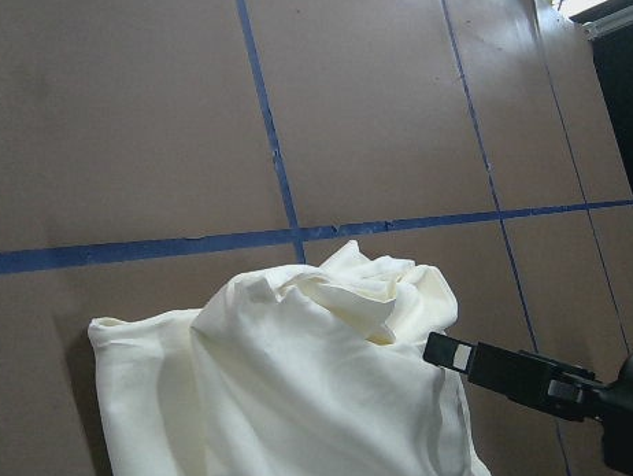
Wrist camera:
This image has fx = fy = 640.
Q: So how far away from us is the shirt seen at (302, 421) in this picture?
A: 13.8 in.
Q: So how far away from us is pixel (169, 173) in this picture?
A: 14.5 in.
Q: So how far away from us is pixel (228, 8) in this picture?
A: 17.7 in.
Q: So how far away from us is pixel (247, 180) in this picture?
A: 16.6 in.
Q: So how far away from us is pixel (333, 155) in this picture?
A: 20.2 in.
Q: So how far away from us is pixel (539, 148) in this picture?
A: 37.9 in.
